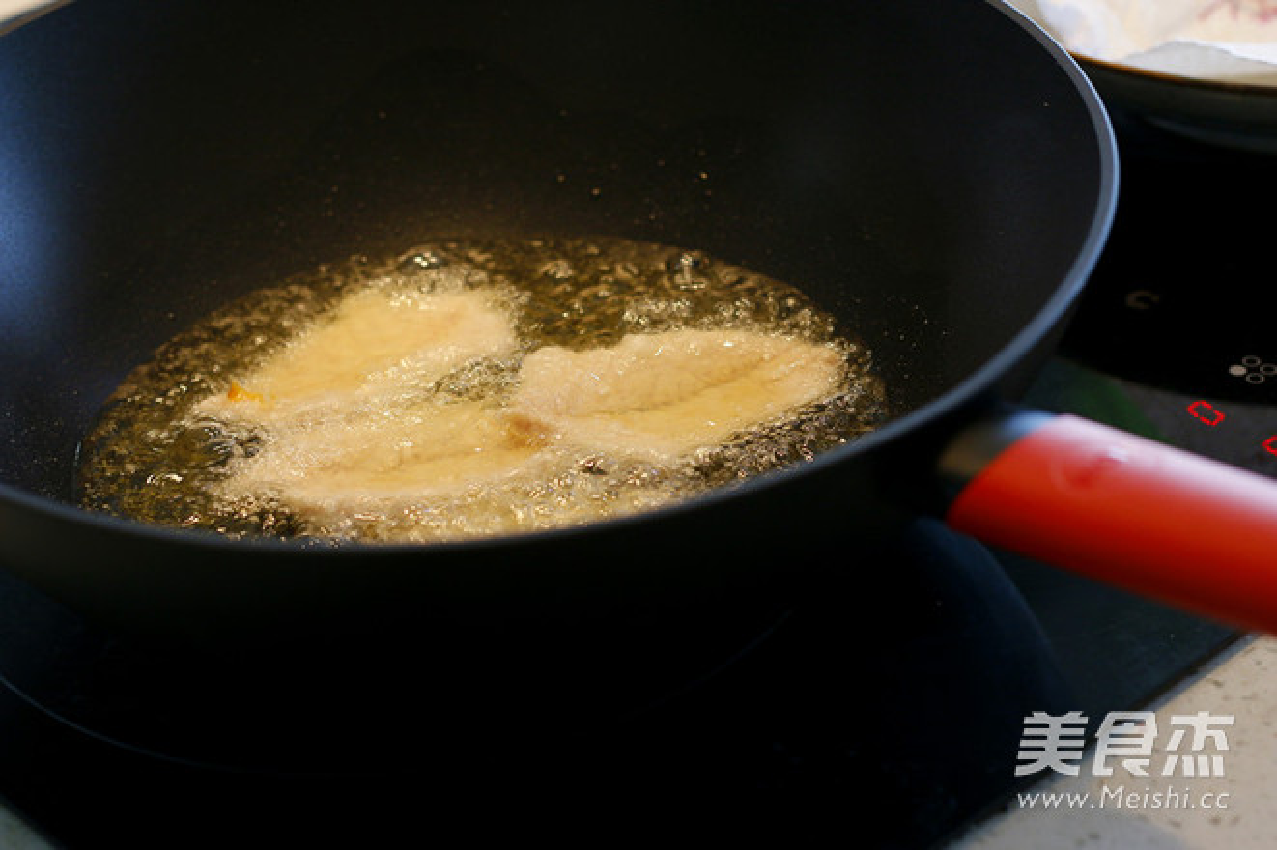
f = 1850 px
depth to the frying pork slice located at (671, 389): 44 cm.
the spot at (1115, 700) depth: 37 cm.
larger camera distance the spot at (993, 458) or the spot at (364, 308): The spot at (364, 308).
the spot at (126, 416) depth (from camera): 45 cm.
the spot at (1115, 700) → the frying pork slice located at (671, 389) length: 13 cm.
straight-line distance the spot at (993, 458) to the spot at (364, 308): 22 cm.
